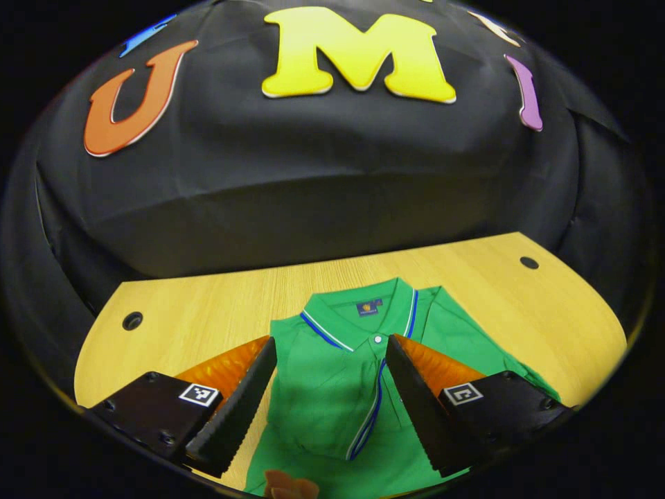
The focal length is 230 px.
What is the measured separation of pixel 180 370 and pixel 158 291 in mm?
235

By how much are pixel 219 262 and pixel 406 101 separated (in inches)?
19.59

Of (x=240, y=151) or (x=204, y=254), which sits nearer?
(x=240, y=151)

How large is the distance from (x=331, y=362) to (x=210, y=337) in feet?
0.596

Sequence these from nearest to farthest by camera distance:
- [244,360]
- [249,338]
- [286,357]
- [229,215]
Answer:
[244,360]
[286,357]
[249,338]
[229,215]

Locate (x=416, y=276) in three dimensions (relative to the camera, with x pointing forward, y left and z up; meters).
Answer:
(0.366, -0.147, -0.054)

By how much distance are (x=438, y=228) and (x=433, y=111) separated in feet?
0.927

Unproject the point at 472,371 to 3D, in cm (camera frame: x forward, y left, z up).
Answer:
(8.4, -7.5, -7.3)

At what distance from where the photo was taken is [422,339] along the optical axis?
23.1cm

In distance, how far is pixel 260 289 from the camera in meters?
0.371

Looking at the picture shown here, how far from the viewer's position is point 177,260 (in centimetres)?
38.8

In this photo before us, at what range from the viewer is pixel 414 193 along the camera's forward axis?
384 mm

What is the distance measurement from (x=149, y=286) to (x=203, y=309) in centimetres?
19.8

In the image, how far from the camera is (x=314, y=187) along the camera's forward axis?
1.146 ft

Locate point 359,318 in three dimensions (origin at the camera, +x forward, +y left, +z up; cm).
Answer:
(28.5, -3.7, -10.6)

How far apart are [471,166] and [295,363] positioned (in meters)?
0.526

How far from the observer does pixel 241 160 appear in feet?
1.018

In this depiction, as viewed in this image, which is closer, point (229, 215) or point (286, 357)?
point (286, 357)

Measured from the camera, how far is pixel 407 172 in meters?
0.358

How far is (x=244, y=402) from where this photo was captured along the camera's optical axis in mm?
75

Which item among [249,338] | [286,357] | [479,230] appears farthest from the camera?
[479,230]

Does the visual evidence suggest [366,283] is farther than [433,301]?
Yes

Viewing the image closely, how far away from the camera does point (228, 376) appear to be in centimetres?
8.6
